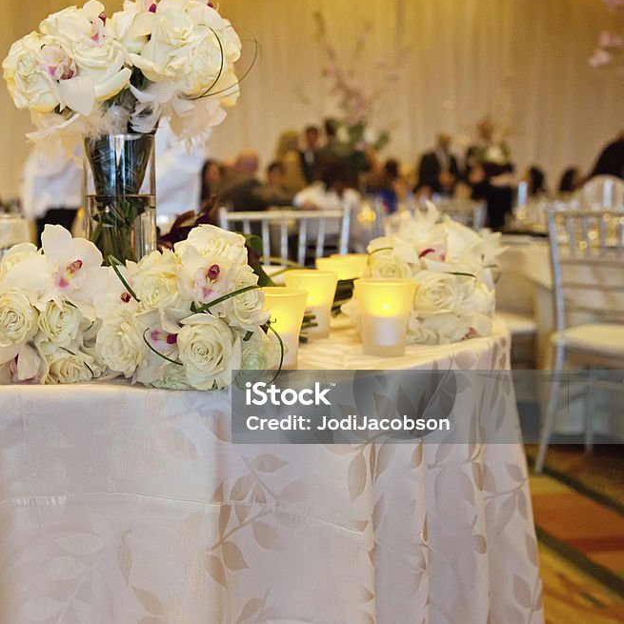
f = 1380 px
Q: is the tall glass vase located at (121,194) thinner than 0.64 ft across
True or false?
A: true
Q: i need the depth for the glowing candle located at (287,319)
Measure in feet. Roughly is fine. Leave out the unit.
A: 6
